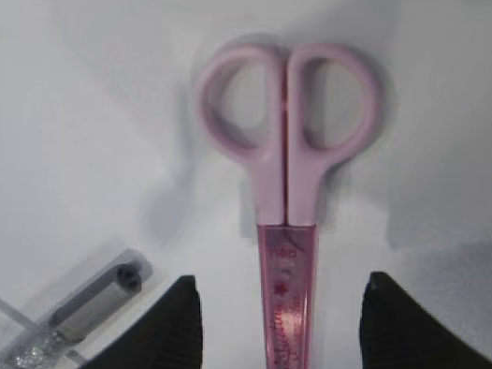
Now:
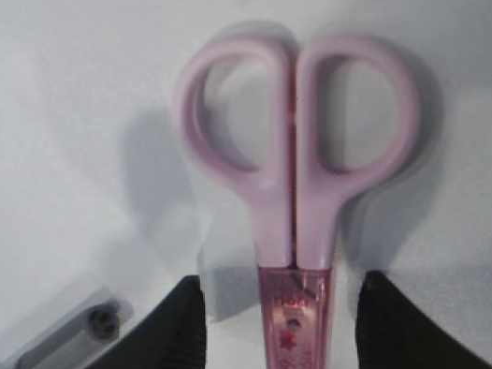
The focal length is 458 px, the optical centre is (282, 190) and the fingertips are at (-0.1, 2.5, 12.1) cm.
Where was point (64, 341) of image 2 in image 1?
[95, 293]
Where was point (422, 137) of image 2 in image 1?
[380, 121]
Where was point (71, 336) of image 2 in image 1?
[102, 288]
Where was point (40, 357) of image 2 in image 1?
[74, 308]
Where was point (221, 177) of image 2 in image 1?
[229, 153]
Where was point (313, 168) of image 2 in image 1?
[301, 145]
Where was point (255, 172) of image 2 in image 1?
[255, 149]
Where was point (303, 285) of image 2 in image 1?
[293, 240]
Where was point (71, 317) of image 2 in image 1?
[101, 275]
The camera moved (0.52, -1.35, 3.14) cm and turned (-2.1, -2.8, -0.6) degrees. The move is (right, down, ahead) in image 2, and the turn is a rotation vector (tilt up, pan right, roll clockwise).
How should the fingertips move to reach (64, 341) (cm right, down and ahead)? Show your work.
Same point in image 1: (95, 293)
Lens distortion: small
Without the rotation = (95, 293) rotated by (2.1, 2.8, 0.6) degrees = (121, 272)
Disparity in y = 272 - 341 = -69 px
Pixels from centre = 272 - 190 = 82 px
Depth = (focal length * move down - pixels from centre * move ahead) / disparity = (458 * (-1.35) - 82 * 3.14) / (-69) = (-618.3 - 257.48) / (-69) = -875.78 / (-69) = 12.7 cm
Right of the camera = (x - centre x) * depth / focal length = (64 - 282) * 12.7 / 458 = -6.0 cm
Down from the camera = (y - centre y) * depth / focal length = (341 - 190) * 12.7 / 458 = 4.2 cm
Offset = (right, down, depth) - fingertips = (-6.0, 4.2, 12.7) - (-0.1, 2.5, 12.1) = (-5.9, 1.7, 0.6) cm
Between the fingers? no
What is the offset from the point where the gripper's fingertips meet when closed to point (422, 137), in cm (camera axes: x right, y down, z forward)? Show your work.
Same point in image 1: (380, 121)
Lens distortion: small
Without the rotation = (380, 121) rotated by (2.1, 2.8, 0.6) degrees = (405, 104)
Disparity in y = 104 - 137 = -33 px
Pixels from centre = 104 - 190 = -86 px
Depth = (focal length * move down - pixels from centre * move ahead) / disparity = (458 * (-1.35) - (-86) * 3.14) / (-33) = (-618.3 - (-270.04)) / (-33) = -348.26 / (-33) = 10.6 cm
Right of the camera = (x - centre x) * depth / focal length = (422 - 282) * 10.6 / 458 = 3.2 cm
Down from the camera = (y - centre y) * depth / focal length = (137 - 190) * 10.6 / 458 = -1.2 cm
Offset = (right, down, depth) - fingertips = (3.2, -1.2, 10.6) - (-0.1, 2.5, 12.1) = (3.3, -3.7, -1.5) cm
Between the fingers? no
